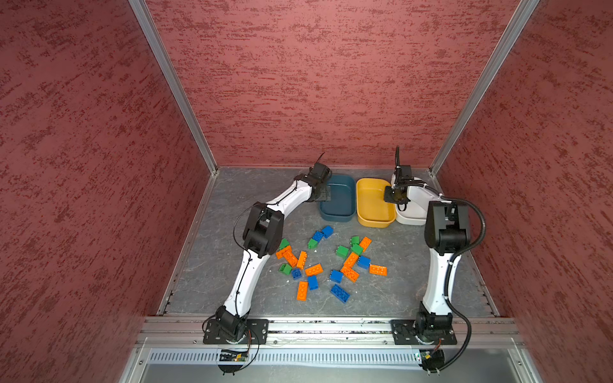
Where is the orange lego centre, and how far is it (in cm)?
(311, 272), 88.3 cm
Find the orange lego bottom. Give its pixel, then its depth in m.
(302, 288), 0.843 m
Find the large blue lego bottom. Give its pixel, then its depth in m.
(336, 290), 0.846 m
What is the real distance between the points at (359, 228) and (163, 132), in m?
0.867
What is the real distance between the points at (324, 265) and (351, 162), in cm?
58.4
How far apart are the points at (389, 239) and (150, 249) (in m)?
0.904
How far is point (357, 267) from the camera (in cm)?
89.9
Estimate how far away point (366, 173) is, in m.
1.218
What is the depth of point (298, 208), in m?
1.076
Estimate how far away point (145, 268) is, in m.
0.780
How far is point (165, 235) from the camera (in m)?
0.880
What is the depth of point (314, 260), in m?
0.923
